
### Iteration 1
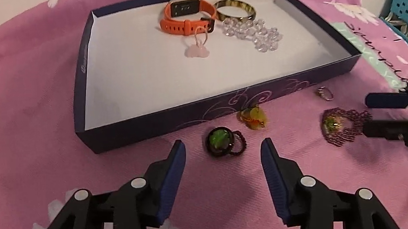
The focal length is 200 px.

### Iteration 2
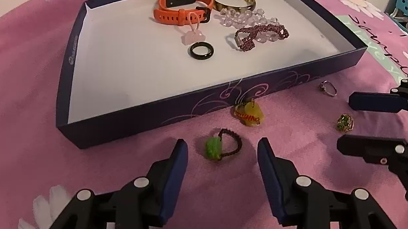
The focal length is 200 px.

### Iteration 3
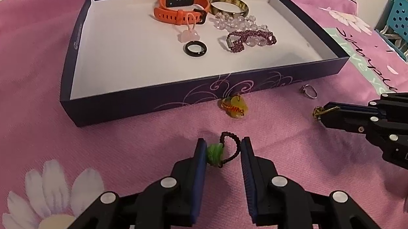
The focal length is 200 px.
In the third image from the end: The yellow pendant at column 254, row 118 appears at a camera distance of 15cm.
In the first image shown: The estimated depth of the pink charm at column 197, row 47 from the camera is 21cm.
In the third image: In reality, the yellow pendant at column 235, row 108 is 2cm wide.
